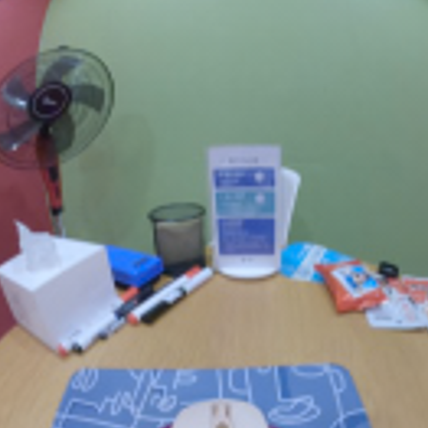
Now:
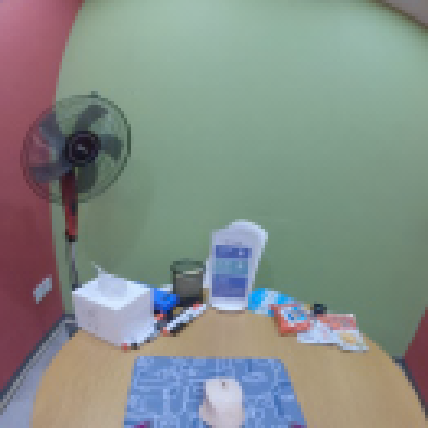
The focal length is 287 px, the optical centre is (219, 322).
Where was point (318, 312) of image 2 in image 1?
[389, 275]
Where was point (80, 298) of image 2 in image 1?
[4, 278]
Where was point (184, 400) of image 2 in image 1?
out of view
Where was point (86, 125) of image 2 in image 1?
[55, 78]
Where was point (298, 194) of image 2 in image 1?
[332, 136]
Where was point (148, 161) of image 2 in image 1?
[144, 114]
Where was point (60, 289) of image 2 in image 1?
hidden
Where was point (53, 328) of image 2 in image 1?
hidden
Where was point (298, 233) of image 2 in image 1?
[338, 183]
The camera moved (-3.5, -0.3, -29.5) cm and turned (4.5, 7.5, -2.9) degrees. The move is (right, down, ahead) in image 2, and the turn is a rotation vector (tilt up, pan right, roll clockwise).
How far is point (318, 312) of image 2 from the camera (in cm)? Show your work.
Match in image 1: (389, 275)
Lens distortion: too large to triangulate
Depth ~ 76.8 cm
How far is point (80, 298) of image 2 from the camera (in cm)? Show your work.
Match in image 1: (4, 278)
Lens distortion: too large to triangulate
Depth ~ 56.5 cm
